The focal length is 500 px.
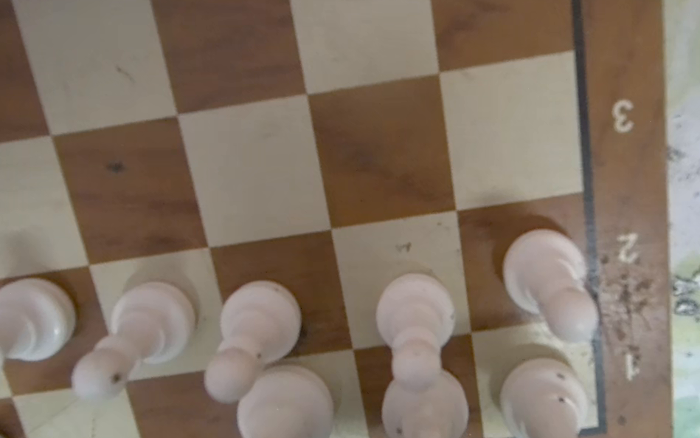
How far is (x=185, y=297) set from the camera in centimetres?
10.9

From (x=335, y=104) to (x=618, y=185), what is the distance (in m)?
0.058

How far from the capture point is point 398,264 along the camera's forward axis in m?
0.103

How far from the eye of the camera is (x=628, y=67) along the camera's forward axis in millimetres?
86

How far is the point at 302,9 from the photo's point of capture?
3.64 inches

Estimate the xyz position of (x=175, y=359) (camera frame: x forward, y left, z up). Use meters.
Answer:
(0.115, 0.037, -0.028)

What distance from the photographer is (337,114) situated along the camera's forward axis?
0.316 feet

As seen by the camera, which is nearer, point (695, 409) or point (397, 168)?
point (397, 168)

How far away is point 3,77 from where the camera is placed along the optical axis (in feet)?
0.341

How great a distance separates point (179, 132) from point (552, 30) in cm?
7.4

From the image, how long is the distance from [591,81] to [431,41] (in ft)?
0.102

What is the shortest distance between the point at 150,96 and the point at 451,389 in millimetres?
82

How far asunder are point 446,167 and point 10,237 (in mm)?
90

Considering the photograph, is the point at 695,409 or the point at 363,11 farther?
the point at 695,409

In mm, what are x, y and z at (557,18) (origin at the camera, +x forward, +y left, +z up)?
(86, -38, 35)

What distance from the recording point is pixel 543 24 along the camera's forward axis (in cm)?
8.7

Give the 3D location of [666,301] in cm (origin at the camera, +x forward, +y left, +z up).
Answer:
(9.7, -6.6, -1.6)

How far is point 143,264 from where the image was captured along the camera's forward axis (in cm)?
11.0

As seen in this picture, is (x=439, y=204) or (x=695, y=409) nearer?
(x=439, y=204)

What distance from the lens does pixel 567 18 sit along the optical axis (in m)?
0.086
